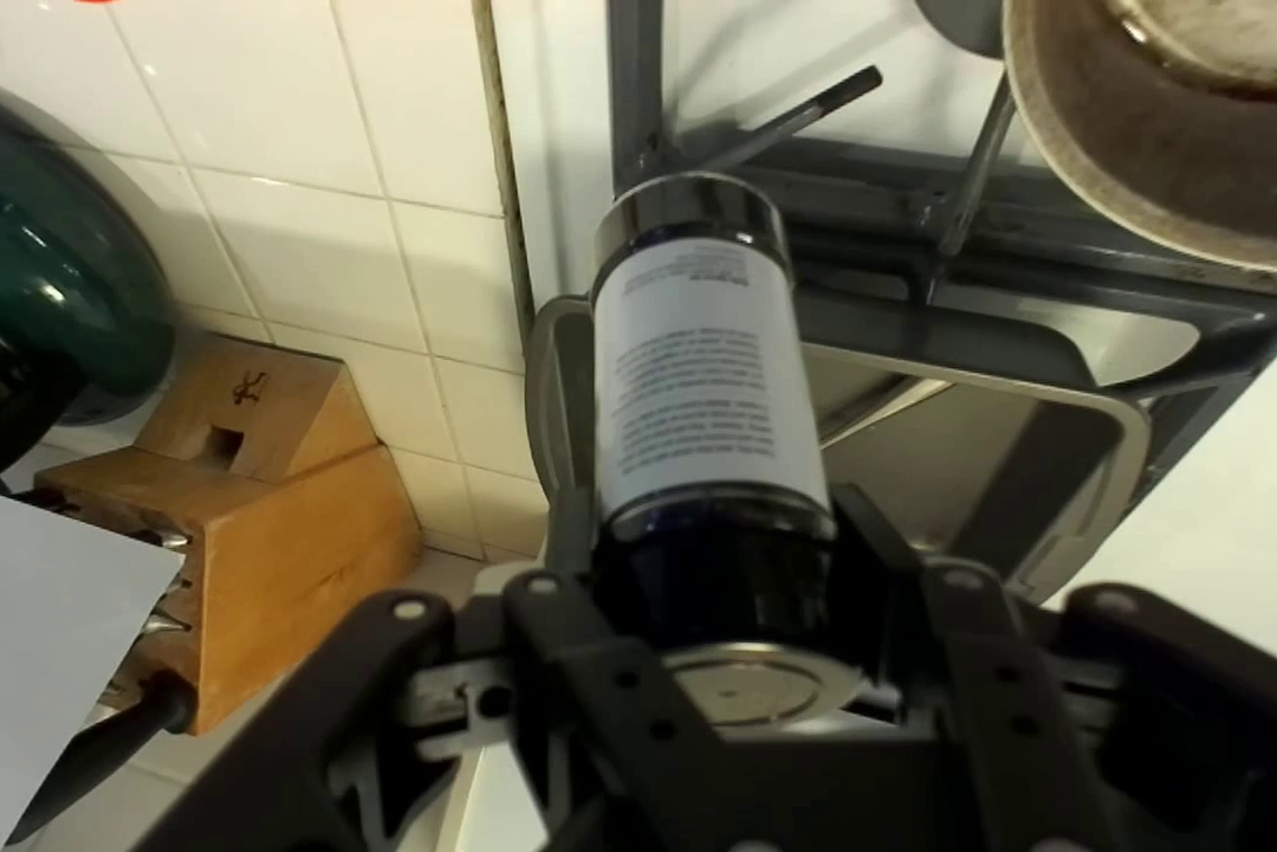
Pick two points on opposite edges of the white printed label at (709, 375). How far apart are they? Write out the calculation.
Actual span ≈ 3.9 cm
Edges: (597, 380), (803, 371)
Apparent span = √((803 − 597)² + (380 − 371)²) = 206 px
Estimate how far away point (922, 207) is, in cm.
32.7
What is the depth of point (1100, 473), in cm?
31.0
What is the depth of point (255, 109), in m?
0.389
